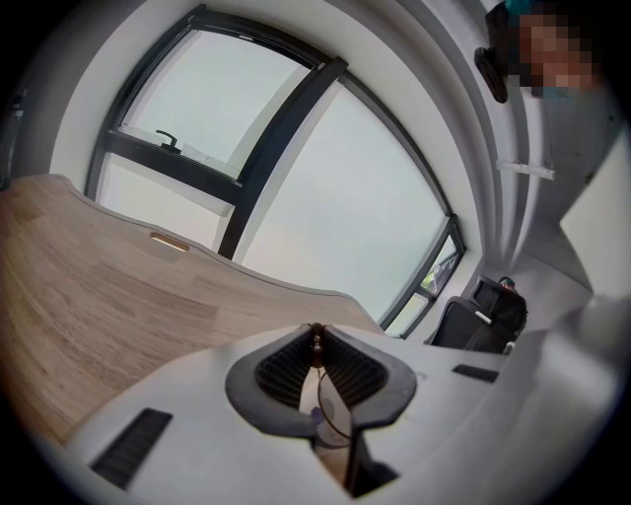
| nearest to cam (the handle @ 316,341|the spot at 304,260) | The handle @ 316,341 |
| farthest of the spot at 336,160 and the spot at 193,181 | The spot at 336,160 |
| 3D dist the spot at 193,181 to the handle @ 316,341 | 30.7 inches |
| the spot at 438,273 z distance from camera | 71.9 inches |
